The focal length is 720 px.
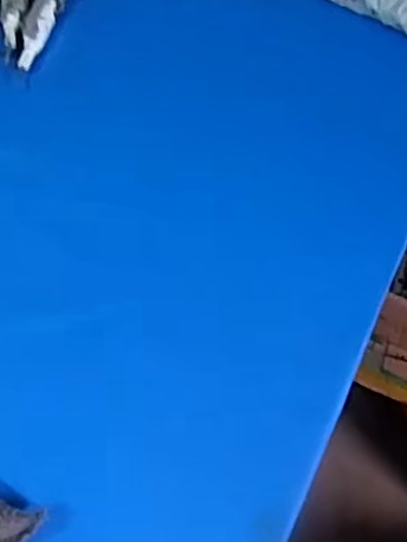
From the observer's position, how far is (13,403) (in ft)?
1.57

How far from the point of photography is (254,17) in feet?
2.01

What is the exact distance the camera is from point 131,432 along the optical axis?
468 millimetres

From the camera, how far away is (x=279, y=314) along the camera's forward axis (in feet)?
1.68

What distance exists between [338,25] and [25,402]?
0.38 m

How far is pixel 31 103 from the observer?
22.76 inches

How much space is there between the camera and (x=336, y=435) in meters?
1.01

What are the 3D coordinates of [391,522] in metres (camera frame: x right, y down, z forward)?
(0.266, 0.359, 0.976)

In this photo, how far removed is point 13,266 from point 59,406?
113 mm

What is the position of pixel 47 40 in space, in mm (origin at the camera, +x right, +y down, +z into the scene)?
(-115, -172, 586)

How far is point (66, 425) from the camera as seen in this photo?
470 millimetres

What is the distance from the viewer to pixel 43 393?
0.49 metres

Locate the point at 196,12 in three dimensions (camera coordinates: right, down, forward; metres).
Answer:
(-0.003, -0.207, 0.612)

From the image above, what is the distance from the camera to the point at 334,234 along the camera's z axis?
533mm
